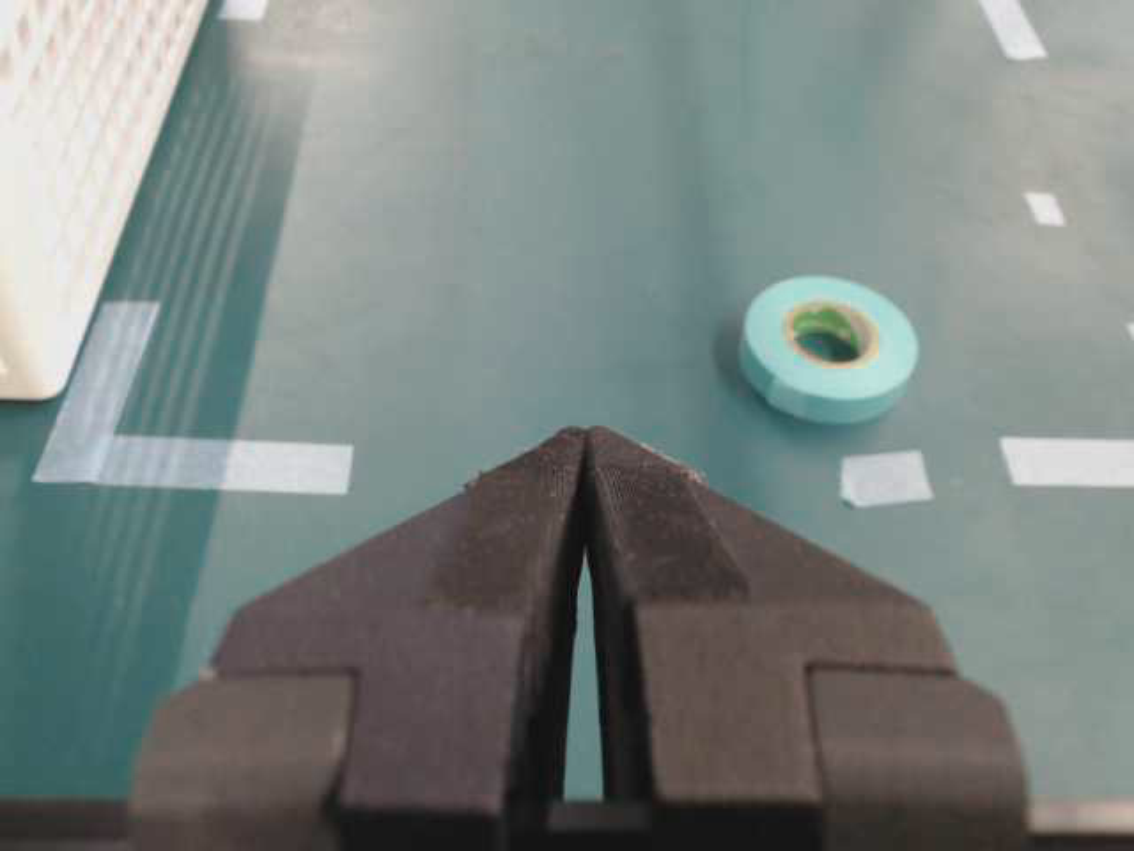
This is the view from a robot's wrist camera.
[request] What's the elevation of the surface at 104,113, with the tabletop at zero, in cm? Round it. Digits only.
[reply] 5
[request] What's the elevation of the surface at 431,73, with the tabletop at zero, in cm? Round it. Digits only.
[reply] 0
